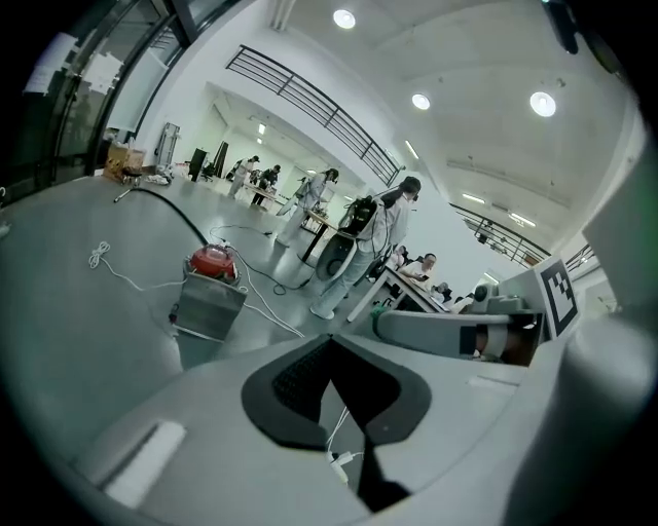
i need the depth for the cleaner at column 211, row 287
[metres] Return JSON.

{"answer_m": 0.58}

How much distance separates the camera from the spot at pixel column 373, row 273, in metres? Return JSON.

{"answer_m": 4.04}

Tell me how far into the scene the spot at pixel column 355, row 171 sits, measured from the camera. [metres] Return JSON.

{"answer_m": 4.69}

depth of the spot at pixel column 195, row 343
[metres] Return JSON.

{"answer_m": 0.61}

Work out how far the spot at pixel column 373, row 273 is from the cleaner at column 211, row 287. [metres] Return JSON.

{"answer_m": 3.87}

